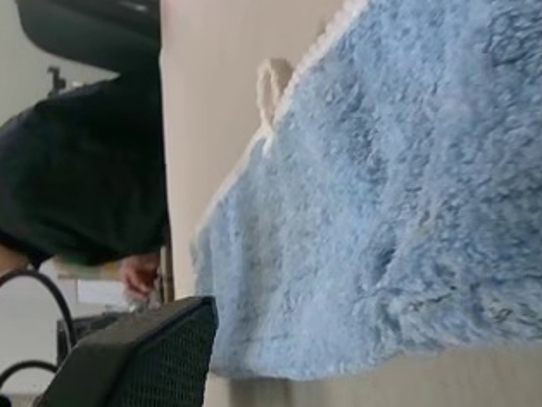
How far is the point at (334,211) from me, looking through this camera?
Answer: Its depth is about 7.4 in.
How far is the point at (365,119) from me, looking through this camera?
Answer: Its depth is about 6.6 in.
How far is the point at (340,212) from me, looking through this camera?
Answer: Its depth is about 7.2 in.
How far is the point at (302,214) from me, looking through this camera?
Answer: Its depth is about 8.4 in.
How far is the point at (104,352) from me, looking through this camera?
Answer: Its depth is about 3.0 in.
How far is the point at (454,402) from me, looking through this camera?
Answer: Its depth is about 5.9 in.
